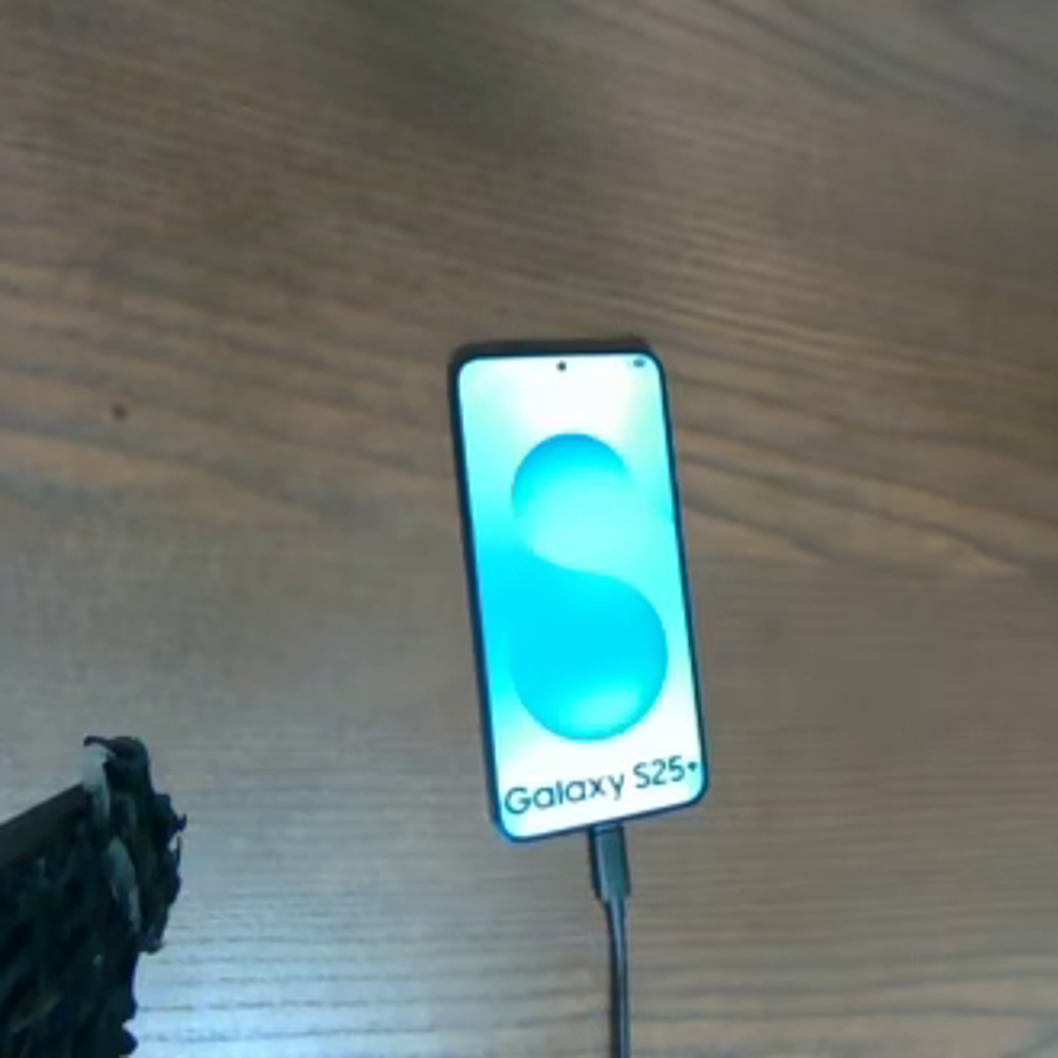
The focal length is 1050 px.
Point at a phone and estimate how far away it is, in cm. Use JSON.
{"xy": [561, 429], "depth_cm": 34.7}
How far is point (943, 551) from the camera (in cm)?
41.9
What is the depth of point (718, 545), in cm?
37.8
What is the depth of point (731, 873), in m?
0.368
